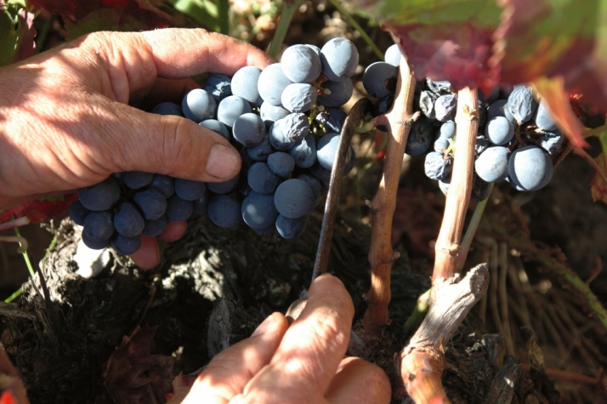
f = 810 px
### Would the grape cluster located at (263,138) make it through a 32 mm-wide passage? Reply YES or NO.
NO.

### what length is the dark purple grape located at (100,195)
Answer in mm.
15 mm.

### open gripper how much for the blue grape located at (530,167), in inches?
0.6 in.

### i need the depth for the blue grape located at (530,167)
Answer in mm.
289 mm.

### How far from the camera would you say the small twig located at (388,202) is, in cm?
31.0 cm.

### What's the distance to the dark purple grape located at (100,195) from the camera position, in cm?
30.2 cm.

